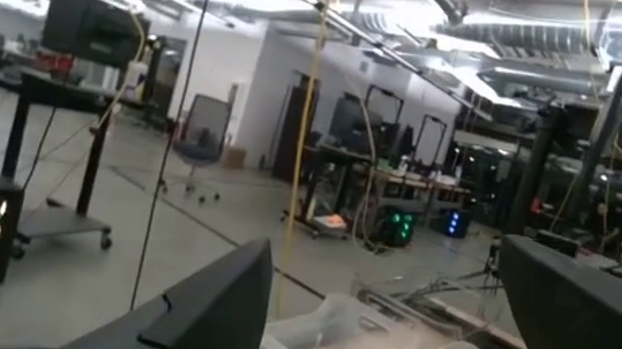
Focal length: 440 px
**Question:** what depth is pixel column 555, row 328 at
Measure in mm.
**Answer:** 81

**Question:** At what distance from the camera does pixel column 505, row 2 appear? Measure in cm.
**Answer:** 439.2

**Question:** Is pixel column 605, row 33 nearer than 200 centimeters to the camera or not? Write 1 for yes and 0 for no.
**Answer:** 0

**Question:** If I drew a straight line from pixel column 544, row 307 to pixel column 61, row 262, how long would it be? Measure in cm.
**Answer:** 291.5

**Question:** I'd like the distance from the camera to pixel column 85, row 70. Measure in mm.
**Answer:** 2539

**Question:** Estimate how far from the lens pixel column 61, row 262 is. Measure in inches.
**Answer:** 101.1

